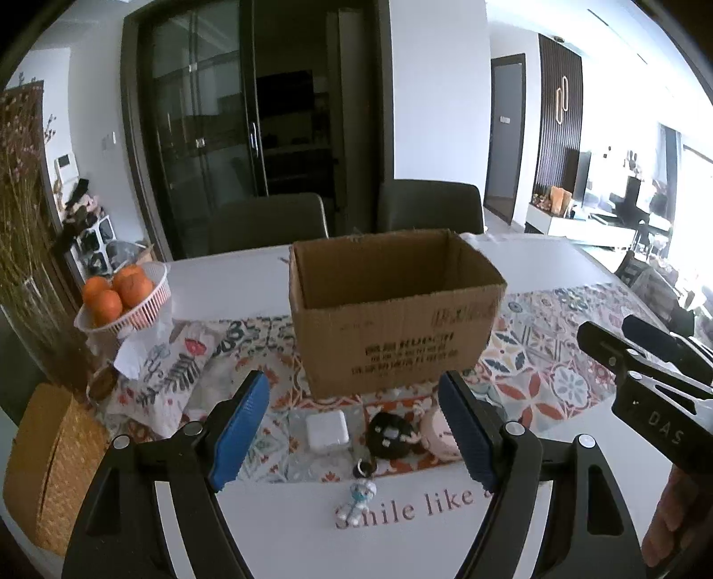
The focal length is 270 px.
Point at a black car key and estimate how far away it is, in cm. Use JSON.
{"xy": [392, 434], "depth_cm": 26.9}
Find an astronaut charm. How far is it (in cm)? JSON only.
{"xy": [357, 503], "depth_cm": 21.3}
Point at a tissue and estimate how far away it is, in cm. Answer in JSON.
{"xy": [134, 356], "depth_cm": 27.4}
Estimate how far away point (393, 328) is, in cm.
27.0
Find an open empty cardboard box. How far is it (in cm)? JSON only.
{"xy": [392, 307], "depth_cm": 25.2}
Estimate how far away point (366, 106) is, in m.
1.307
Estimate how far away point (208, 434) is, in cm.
7.0
